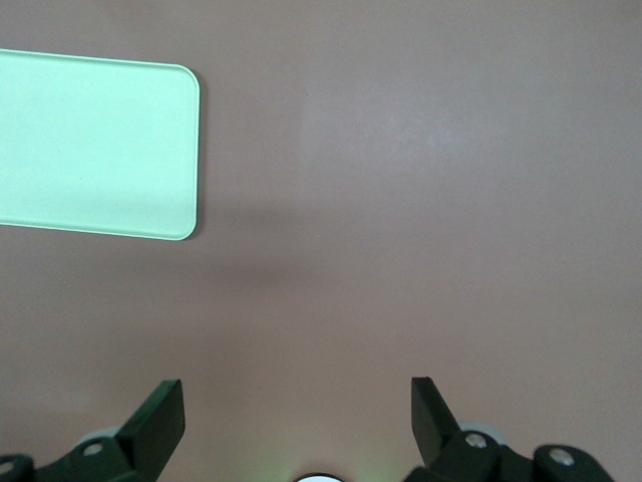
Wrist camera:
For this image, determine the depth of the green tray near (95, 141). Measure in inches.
23.7 in
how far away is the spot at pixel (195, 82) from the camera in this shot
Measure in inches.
22.8 in
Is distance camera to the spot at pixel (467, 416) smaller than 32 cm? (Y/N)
N
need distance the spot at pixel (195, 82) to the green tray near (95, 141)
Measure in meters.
0.184 m
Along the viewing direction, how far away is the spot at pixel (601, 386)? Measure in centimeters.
65.0 cm
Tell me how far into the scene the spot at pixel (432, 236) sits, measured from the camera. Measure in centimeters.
61.3 cm
